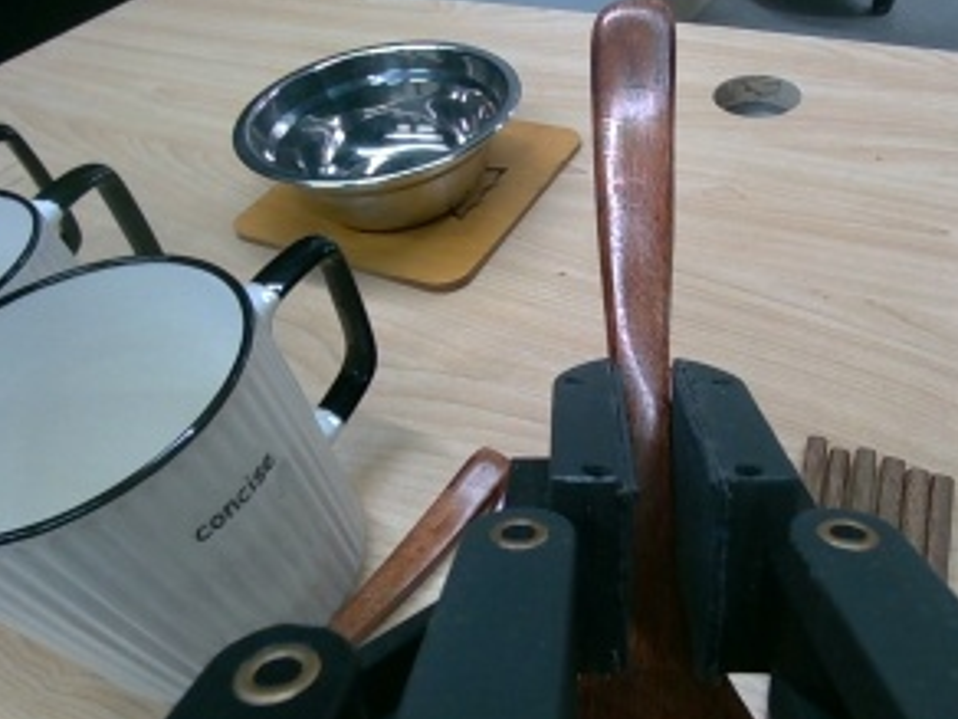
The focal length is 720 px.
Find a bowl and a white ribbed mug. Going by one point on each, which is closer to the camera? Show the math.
Bowl: pixel (369, 129), depth ≈ 37.3 cm
White ribbed mug: pixel (123, 503), depth ≈ 13.8 cm
Comparison: 13.8 < 37.3
Closer: white ribbed mug
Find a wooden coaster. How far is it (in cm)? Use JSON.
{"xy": [431, 254], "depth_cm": 32.9}
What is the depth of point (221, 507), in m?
0.157
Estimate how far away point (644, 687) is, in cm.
8.3
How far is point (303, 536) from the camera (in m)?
0.189
